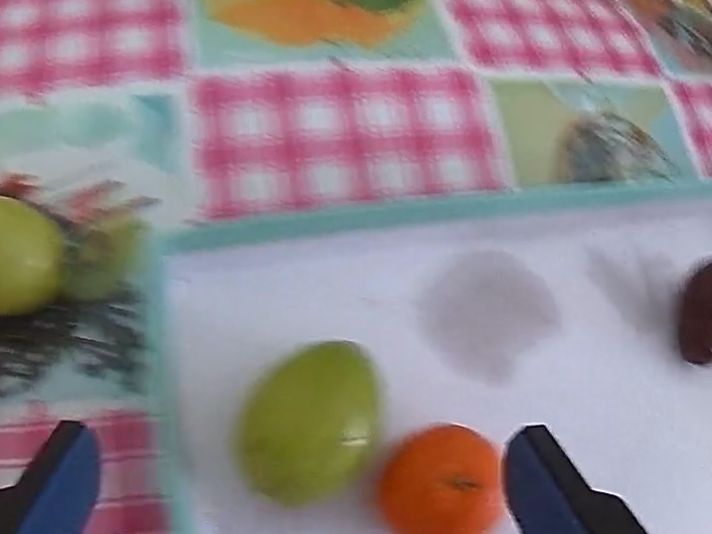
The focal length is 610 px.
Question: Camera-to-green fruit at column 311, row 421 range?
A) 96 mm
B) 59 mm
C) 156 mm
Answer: C

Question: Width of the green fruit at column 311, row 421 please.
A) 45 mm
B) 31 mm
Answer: A

